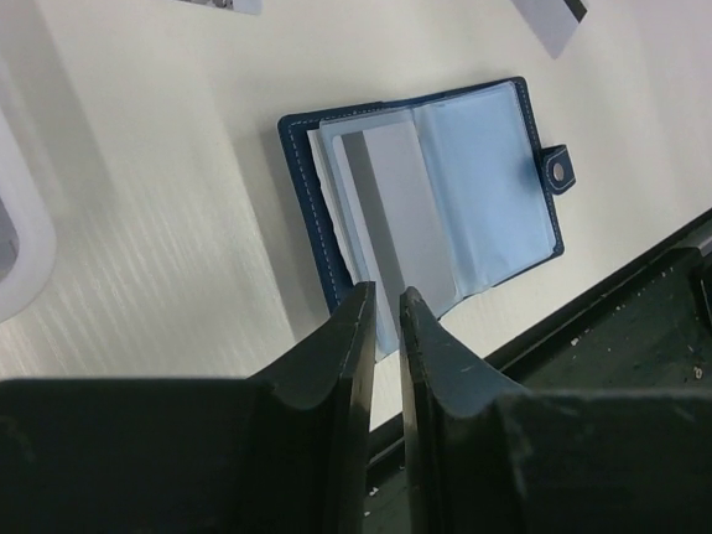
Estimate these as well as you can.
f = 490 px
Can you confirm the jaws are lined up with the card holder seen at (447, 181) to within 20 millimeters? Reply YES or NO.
NO
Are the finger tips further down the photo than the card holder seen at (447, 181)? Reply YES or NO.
YES
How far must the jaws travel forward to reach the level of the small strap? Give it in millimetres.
117
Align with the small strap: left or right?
right
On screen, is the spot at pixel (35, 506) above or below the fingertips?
below
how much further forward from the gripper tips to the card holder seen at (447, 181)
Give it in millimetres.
90
